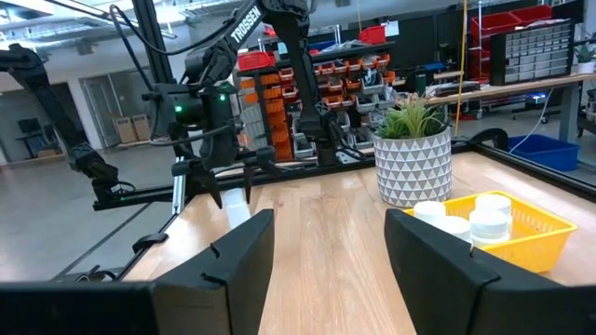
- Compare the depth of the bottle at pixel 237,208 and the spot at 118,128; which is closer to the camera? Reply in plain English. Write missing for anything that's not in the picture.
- Should be the bottle at pixel 237,208.
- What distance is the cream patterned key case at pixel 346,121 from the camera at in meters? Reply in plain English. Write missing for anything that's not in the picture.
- missing
